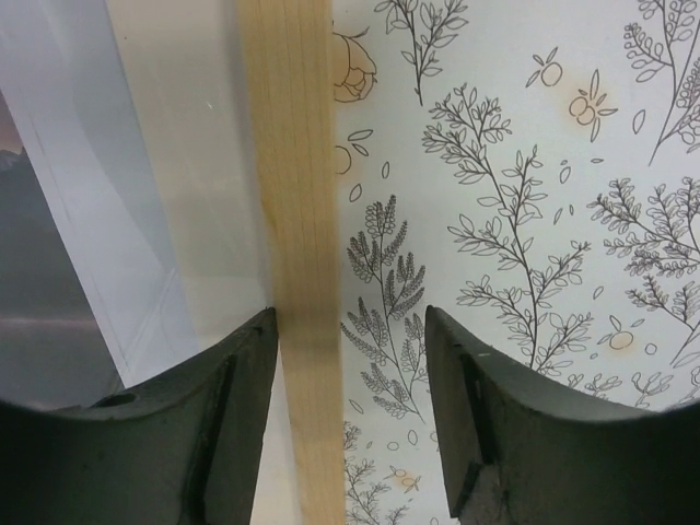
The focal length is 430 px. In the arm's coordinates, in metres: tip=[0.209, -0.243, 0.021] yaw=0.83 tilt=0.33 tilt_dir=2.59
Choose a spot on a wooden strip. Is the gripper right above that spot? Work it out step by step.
Wooden strip: pixel (286, 33)
Spot straight below the gripper: (353, 300)
Gap right in the image ≈ -0.017 m
Gap up in the image ≈ 0.088 m
Image right, in the arm's axes = (cos(yaw), sin(yaw)) = (cos(0.83), sin(0.83)) = (0.675, 0.738)
Image up, in the arm's axes = (-sin(yaw), cos(yaw)) = (-0.738, 0.675)
Move = gap right · image right + gap up · image up = -0.017 · (0.675, 0.738) + 0.088 · (-0.738, 0.675) = (-0.076, 0.047) m
Target = tip + move = (0.209, -0.243) + (-0.076, 0.047) = (0.133, -0.196) m
Length of the move = √((-0.076)² + 0.047²) = 0.089 m
Lined up (within 0.02 m)? 0.089 ≥ 0.02, so no
